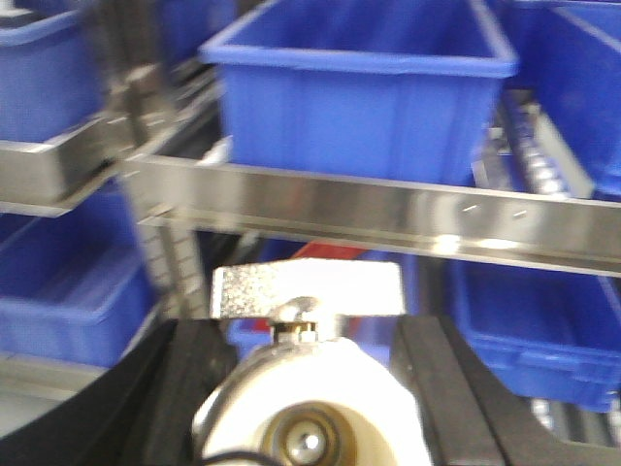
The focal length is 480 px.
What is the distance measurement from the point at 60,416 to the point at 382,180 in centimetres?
55.8

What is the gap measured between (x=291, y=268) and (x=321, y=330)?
0.066 feet

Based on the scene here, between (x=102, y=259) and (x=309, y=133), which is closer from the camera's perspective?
(x=309, y=133)

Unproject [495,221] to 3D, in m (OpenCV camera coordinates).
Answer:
(0.247, 0.013, 0.611)

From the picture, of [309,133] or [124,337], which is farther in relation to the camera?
[124,337]

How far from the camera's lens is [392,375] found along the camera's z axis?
4.20 inches

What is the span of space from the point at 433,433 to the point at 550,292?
1136 millimetres

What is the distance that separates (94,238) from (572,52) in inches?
46.26

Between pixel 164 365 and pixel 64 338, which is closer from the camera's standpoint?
pixel 164 365

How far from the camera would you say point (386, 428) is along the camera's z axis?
0.086 m

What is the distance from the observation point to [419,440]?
0.276ft

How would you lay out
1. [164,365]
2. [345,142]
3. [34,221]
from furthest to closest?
1. [34,221]
2. [345,142]
3. [164,365]

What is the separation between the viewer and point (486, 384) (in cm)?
8.9

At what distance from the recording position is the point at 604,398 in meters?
0.907

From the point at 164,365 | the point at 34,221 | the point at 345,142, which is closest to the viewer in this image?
the point at 164,365

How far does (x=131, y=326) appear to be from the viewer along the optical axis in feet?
3.251

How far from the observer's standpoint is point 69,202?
716 millimetres

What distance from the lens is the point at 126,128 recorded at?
29.46 inches

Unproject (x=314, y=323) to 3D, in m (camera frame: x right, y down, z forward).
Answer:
(0.003, 0.025, 0.106)

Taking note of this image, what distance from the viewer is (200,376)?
10.2 cm

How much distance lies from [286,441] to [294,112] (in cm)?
52.1

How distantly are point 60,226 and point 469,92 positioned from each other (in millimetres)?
1043

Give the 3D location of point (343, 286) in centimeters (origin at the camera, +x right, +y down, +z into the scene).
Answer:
(1.1, 1.8, 11.5)
